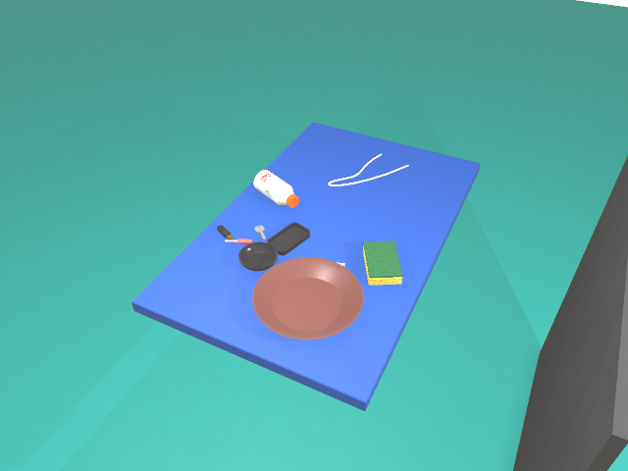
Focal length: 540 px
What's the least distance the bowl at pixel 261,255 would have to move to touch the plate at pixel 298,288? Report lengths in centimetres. ~1.1 cm
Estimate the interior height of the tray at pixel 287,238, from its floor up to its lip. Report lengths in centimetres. ~0.8 cm
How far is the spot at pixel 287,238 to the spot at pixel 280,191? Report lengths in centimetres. ~12.9 cm
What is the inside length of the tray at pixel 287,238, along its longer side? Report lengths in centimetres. ~8.9 cm
